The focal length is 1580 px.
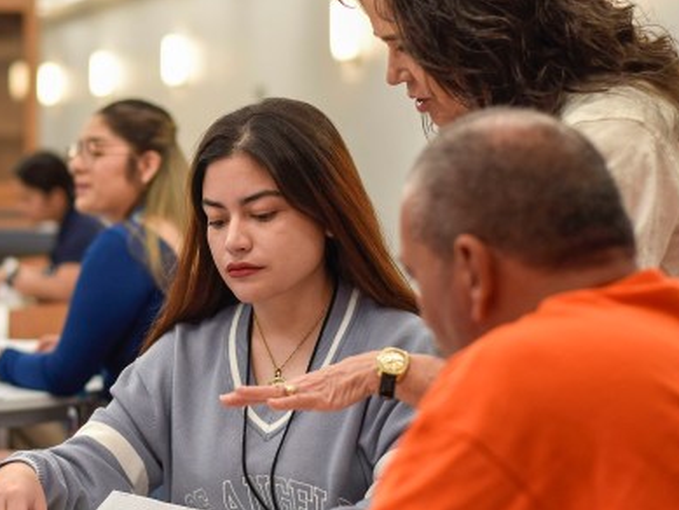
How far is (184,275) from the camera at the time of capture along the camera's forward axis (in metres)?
2.53

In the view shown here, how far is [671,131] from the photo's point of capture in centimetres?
215

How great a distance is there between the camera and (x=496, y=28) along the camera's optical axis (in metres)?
2.23

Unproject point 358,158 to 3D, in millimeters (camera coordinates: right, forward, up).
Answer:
(105, 8843, 538)

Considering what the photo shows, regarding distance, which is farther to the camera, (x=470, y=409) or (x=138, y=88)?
(x=138, y=88)

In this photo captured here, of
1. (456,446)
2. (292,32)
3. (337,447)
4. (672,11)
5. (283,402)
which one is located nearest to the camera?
(456,446)

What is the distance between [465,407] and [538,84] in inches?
39.1

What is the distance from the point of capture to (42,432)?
4.78 metres

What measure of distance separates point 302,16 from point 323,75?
0.52 metres

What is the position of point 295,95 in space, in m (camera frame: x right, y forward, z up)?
(-0.26, 9.39, 0.94)

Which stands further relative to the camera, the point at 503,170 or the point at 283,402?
the point at 283,402

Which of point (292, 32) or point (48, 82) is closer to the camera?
point (292, 32)

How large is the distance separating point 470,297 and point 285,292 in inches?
38.1

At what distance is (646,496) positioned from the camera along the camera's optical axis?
131 centimetres

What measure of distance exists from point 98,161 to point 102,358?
2.41ft

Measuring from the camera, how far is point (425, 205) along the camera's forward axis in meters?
1.48

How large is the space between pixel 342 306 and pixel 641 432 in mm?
1156

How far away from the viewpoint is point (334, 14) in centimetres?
883

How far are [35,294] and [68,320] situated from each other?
238 cm

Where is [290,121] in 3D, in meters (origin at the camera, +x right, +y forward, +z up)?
(-0.08, 2.45, 0.21)

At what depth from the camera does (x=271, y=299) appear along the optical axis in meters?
2.43

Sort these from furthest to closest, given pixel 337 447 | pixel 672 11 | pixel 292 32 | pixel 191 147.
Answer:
1. pixel 191 147
2. pixel 292 32
3. pixel 672 11
4. pixel 337 447

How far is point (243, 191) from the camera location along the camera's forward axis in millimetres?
2439
